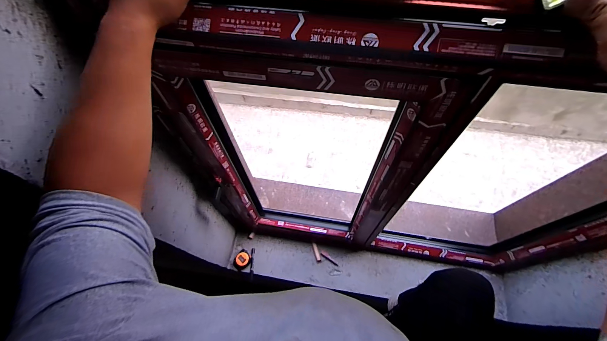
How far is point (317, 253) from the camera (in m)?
1.213
